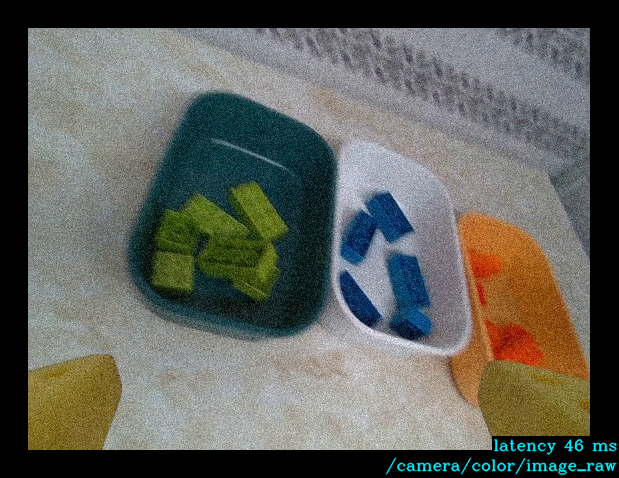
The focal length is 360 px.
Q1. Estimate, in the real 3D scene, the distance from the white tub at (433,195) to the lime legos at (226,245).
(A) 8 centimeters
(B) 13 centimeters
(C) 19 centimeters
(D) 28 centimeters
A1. (D) 28 centimeters

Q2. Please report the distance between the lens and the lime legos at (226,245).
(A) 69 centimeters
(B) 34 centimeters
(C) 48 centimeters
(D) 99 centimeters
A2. (B) 34 centimeters

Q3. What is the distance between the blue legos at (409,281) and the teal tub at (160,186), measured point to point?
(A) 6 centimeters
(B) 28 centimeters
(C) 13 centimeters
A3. (B) 28 centimeters

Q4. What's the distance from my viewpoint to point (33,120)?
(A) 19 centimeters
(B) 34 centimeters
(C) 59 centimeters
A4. (B) 34 centimeters

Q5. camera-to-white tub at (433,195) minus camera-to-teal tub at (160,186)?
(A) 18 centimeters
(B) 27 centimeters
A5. (A) 18 centimeters

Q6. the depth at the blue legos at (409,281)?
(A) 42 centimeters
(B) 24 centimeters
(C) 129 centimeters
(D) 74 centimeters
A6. (A) 42 centimeters

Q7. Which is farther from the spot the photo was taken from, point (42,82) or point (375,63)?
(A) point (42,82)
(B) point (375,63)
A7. (B) point (375,63)

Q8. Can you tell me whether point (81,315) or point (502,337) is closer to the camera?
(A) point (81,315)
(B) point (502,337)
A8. (A) point (81,315)

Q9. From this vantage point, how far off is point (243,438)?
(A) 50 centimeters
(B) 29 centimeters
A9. (B) 29 centimeters

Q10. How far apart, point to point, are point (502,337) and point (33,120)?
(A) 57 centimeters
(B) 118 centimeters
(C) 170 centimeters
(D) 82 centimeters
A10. (A) 57 centimeters

